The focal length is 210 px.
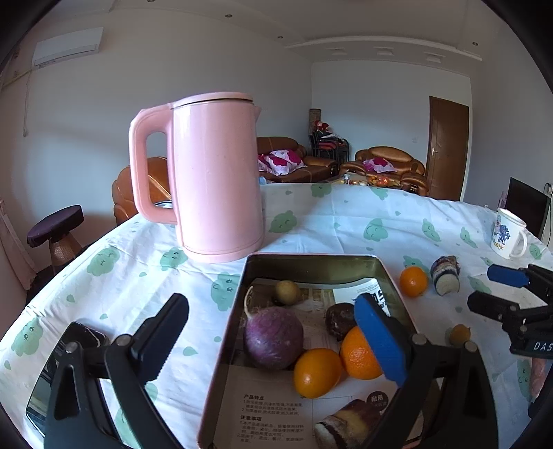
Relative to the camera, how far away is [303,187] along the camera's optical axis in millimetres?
426

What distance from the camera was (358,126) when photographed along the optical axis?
3.657m

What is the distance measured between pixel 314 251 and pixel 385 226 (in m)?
0.176

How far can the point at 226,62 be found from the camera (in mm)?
2211

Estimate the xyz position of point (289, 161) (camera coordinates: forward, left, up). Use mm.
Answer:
(2852, -265, 1062)

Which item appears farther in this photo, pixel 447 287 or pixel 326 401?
pixel 447 287

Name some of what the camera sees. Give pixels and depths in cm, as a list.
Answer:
- tin (253, 397): 12.6 cm

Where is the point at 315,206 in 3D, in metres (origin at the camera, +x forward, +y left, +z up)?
(0.399, -0.085, 0.057)

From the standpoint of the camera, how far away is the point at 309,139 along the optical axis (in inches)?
163.15

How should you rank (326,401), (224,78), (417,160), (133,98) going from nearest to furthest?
1. (326,401)
2. (133,98)
3. (224,78)
4. (417,160)

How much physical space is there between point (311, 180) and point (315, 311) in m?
2.748

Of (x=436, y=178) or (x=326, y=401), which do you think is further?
(x=436, y=178)

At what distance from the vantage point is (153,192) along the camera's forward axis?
1.071 m

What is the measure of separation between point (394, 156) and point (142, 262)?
401.5 centimetres

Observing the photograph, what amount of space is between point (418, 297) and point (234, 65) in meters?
3.414

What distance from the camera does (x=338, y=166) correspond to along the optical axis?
357.3cm

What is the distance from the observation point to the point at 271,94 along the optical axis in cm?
307.1

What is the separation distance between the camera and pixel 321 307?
214 mm
